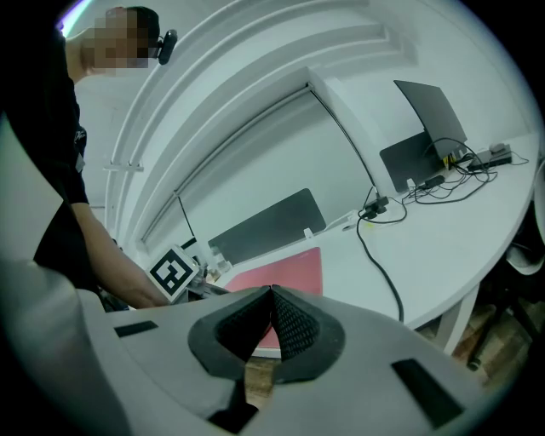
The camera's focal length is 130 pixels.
- how far away is the surface at 268,247 from the camera in this shot
Report lengths in centimetres. Number only.
= 76.6
- From this vantage point, how far off is the surface at 363,153 (centimetres)? Number only.
= 70.3
- Which has the larger distance to the camera, the surface at 192,219 or the surface at 297,200?
= surface at 192,219
- For the log: distance between the surface at 363,153 and the surface at 302,174 (centimetres)? Number only.
= 44.8
- The surface at 192,219 from the surface at 297,200, distance (centimetres)? Number only.
= 123.9
- what depth is the surface at 302,174 at
Report lengths in centimetres. Number only.
= 89.7
